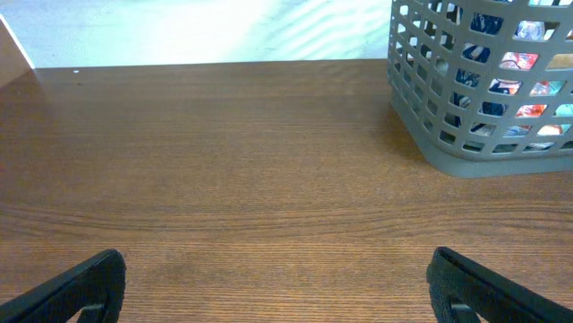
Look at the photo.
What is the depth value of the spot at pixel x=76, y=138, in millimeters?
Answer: About 413 millimeters from the camera.
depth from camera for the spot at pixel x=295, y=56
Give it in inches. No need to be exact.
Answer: Maybe 23 inches.
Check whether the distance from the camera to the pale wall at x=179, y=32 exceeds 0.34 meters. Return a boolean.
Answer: True
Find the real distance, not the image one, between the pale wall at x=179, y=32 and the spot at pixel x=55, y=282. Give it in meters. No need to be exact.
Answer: They're about 0.59 meters apart.
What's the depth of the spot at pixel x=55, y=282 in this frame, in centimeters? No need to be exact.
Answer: Looks like 7 centimeters.
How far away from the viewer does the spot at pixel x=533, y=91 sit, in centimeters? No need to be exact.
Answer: The depth is 25 centimeters.
